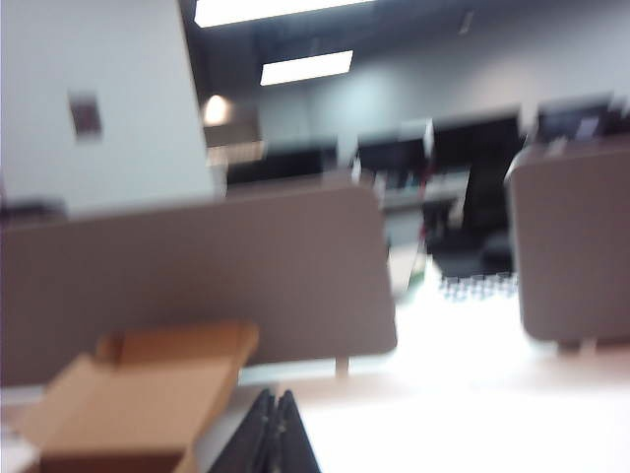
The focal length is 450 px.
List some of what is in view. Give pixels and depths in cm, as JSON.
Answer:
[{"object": "box", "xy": [138, 399], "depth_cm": 62.4}]

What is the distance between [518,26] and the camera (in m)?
4.673

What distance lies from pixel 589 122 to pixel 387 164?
1453 millimetres

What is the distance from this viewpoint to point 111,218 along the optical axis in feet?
2.417

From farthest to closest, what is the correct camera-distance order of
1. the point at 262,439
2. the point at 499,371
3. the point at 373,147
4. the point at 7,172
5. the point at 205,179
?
1. the point at 373,147
2. the point at 205,179
3. the point at 7,172
4. the point at 499,371
5. the point at 262,439

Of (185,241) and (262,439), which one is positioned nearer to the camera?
(262,439)

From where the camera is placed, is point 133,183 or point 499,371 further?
point 133,183

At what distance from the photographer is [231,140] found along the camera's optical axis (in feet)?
14.051

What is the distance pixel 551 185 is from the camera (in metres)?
0.680

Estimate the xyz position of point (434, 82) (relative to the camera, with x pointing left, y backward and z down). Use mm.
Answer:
(-1279, -5042, -1714)

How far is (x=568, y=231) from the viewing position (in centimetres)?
69.0

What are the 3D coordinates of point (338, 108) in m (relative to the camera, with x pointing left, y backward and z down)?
(-0.213, -5.450, -1.535)

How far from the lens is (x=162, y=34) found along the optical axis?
238.5cm

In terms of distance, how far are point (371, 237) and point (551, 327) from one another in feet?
1.080

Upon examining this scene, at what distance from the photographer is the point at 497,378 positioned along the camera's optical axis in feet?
2.239

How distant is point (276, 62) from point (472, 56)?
2.278 meters

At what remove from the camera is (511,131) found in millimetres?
3215

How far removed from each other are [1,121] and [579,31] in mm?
4937
